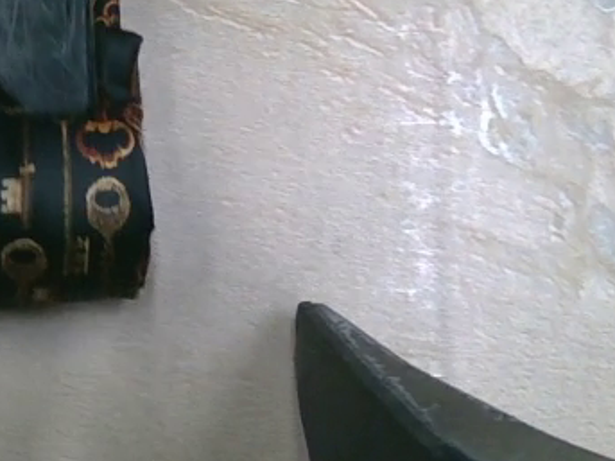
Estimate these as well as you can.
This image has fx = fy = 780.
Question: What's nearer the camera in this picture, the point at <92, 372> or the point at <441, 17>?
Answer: the point at <92, 372>

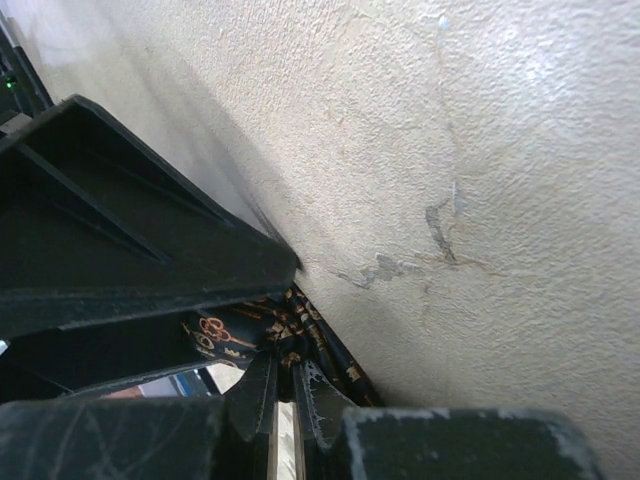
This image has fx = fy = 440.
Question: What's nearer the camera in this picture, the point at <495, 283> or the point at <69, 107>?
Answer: the point at <495, 283>

